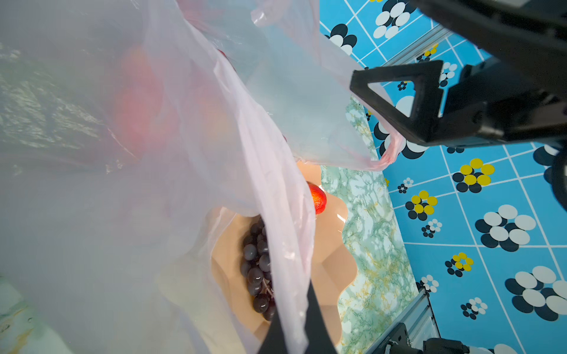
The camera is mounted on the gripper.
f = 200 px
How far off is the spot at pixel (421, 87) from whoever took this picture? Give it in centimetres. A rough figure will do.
17 centimetres
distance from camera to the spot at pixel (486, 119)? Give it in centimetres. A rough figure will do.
12 centimetres
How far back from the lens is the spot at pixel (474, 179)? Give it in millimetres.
587 millimetres
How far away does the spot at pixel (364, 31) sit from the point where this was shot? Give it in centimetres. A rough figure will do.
63 centimetres
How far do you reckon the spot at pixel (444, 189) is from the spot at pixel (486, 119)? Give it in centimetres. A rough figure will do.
63 centimetres
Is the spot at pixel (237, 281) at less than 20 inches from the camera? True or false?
True
